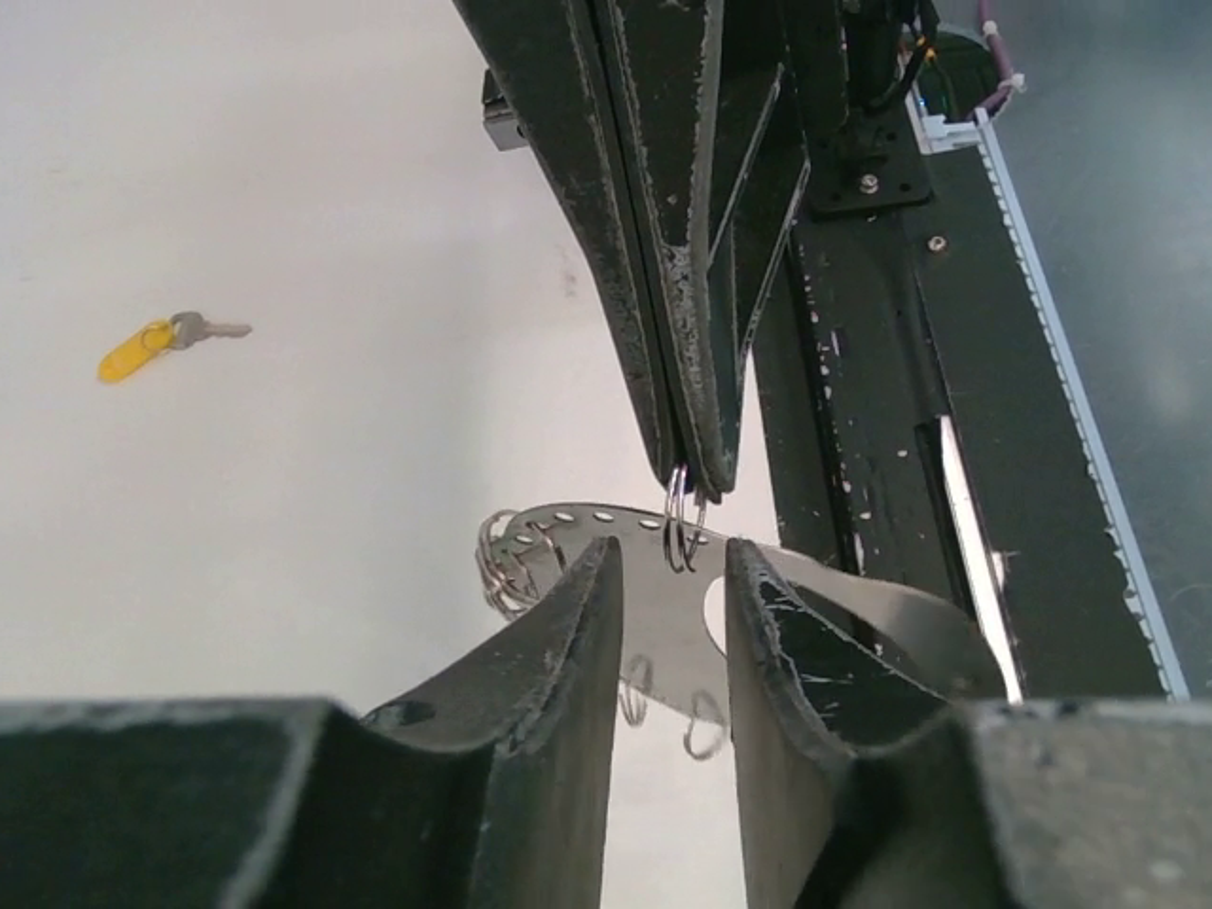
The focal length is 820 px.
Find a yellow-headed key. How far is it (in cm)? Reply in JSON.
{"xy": [148, 341], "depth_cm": 48.3}
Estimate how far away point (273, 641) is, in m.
0.40
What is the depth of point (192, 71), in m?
0.59
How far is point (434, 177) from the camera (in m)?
0.52
